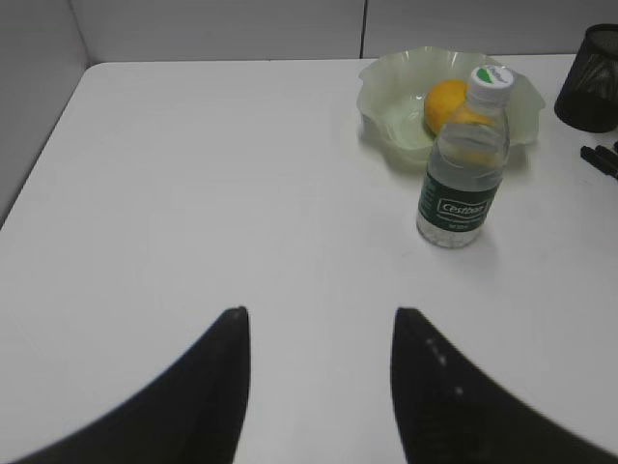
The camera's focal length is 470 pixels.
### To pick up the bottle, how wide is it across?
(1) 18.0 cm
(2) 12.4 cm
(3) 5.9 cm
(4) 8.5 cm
(3)

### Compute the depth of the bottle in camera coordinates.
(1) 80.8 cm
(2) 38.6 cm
(2)

